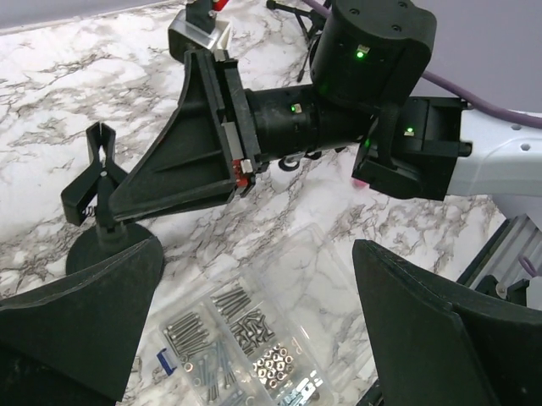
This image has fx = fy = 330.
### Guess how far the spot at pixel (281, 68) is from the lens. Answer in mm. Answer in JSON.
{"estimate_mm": 629}

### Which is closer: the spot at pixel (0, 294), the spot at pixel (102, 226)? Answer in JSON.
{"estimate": "spot at pixel (102, 226)"}

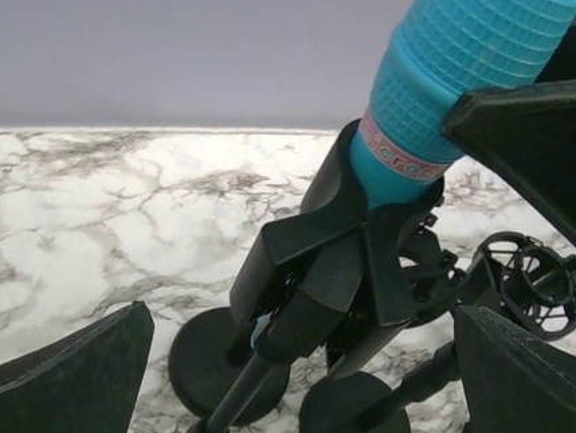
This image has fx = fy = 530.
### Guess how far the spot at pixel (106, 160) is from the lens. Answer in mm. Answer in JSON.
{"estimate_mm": 572}

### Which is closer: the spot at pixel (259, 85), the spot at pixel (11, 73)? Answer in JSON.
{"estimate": "spot at pixel (11, 73)"}

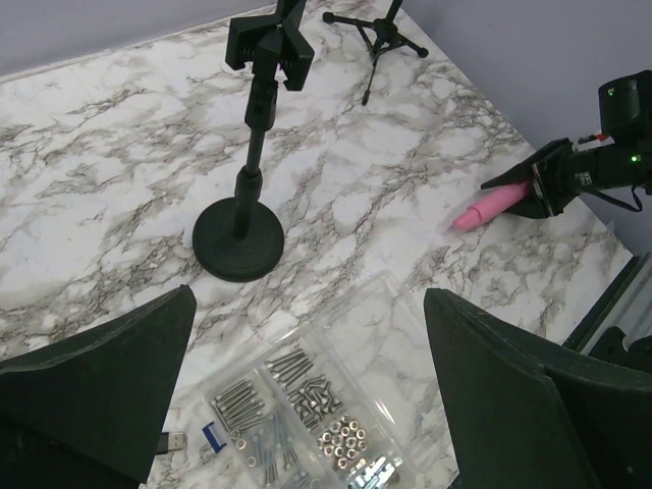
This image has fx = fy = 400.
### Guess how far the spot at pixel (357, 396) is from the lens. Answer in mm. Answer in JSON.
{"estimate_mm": 454}

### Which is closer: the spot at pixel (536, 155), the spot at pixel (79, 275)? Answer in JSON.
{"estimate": "spot at pixel (79, 275)"}

